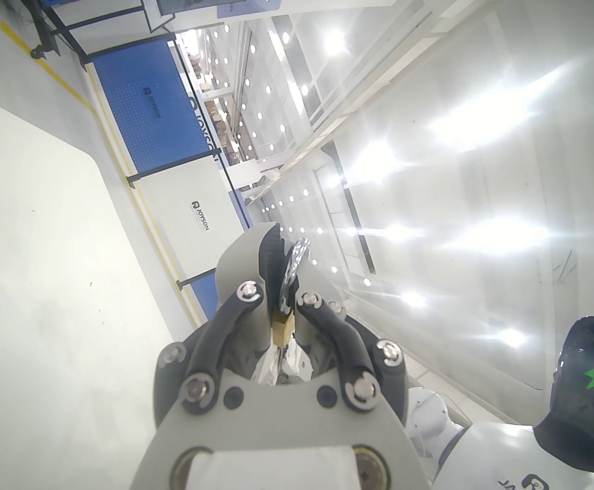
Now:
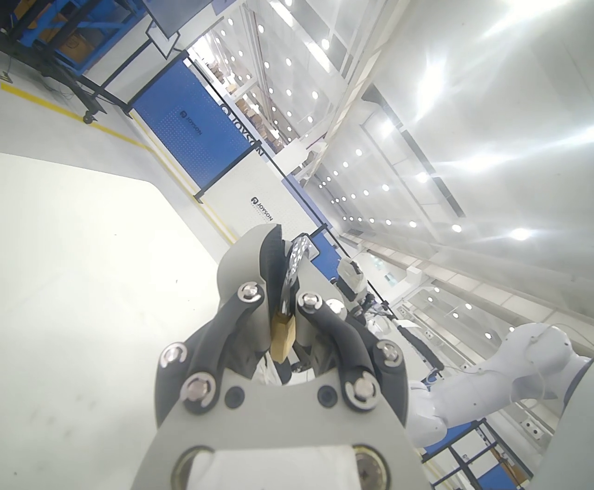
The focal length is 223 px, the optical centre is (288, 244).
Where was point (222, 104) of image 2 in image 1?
[192, 97]
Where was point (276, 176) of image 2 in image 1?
[225, 186]
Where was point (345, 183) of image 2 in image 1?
[287, 215]
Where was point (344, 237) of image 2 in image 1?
hidden
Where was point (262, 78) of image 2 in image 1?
[239, 91]
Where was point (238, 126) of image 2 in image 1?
[201, 124]
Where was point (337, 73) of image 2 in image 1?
[307, 119]
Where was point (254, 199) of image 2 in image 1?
[195, 203]
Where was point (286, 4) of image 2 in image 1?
[283, 40]
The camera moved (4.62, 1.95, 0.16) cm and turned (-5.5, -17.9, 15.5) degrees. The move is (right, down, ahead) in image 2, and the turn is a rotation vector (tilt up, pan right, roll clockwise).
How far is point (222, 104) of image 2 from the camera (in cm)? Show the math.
Match in image 1: (192, 97)
Lens distortion: small
With the camera's turn undone = (192, 97) rotated by (5.5, 17.9, -15.5) degrees = (227, 104)
Disparity in x = 227 - 222 = 5 px, too small to triangulate
Depth by eye ~ 287.1 cm
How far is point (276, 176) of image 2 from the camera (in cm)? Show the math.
Match in image 1: (225, 186)
Lens distortion: small
With the camera's turn undone = (225, 186) rotated by (5.5, 17.9, -15.5) degrees = (279, 175)
Disparity in x = 279 - 276 = 3 px, too small to triangulate
Depth by eye ~ 292.9 cm
